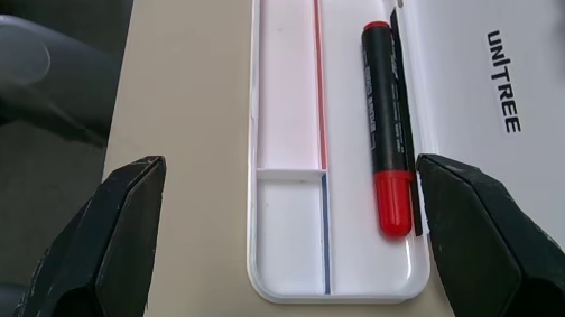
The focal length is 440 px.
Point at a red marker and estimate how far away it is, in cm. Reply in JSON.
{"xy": [381, 141], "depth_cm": 23.3}
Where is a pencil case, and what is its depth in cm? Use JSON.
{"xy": [516, 114], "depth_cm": 19.5}
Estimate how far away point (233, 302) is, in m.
0.209
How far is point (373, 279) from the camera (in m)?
0.217
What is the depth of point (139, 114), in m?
0.242
